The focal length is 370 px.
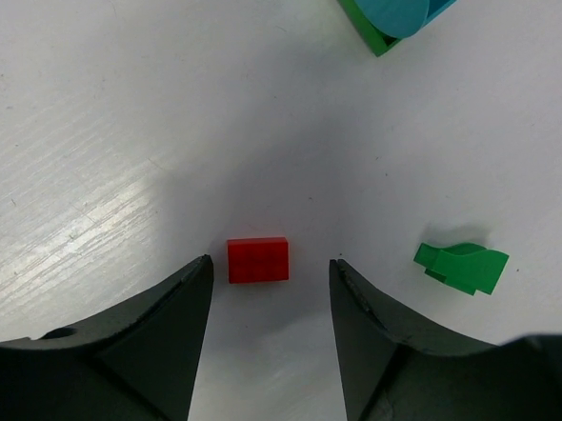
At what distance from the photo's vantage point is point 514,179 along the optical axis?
167mm

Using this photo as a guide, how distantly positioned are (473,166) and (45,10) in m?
0.18

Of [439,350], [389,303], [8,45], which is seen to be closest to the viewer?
[439,350]

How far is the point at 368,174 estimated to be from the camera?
0.16 metres

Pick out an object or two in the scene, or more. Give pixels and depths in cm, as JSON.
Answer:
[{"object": "white table", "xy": [96, 131], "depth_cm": 13.8}]

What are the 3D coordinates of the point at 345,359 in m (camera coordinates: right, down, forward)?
(0.020, 0.046, 0.113)

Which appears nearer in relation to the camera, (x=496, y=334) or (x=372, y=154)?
(x=372, y=154)

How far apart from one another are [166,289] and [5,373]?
59 millimetres

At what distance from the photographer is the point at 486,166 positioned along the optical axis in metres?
0.16

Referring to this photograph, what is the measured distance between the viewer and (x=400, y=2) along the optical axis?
11.3cm

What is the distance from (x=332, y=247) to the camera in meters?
0.16

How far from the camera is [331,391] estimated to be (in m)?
0.17

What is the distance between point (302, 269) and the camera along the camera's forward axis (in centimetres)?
15.7

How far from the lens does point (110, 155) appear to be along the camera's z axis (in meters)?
0.14

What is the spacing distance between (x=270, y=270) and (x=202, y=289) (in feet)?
0.09

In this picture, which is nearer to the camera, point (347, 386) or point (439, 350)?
point (439, 350)

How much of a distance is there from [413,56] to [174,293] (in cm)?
12.9

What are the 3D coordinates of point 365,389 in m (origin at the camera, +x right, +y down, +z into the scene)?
(0.020, 0.041, 0.085)
